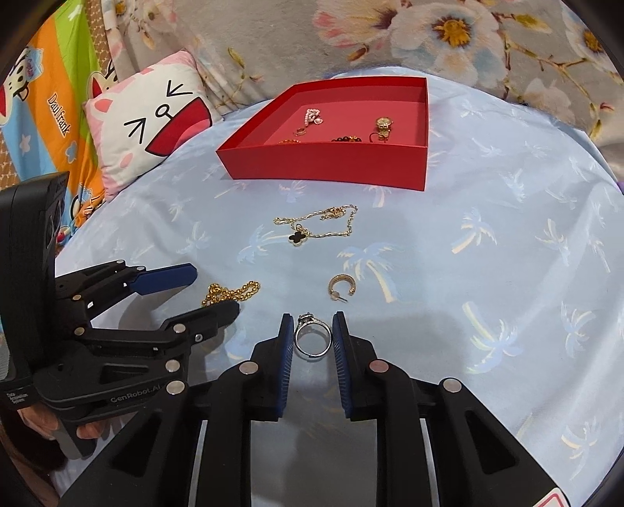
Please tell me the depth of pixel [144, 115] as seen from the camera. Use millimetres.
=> Depth: 390 mm.
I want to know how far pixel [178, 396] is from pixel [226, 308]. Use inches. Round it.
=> 3 in or so.
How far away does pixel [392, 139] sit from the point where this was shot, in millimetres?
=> About 262 mm.
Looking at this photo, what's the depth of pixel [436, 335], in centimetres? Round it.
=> About 12 cm from the camera.
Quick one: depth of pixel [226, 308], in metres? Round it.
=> The depth is 0.14 m.
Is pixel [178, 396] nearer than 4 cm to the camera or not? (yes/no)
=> No
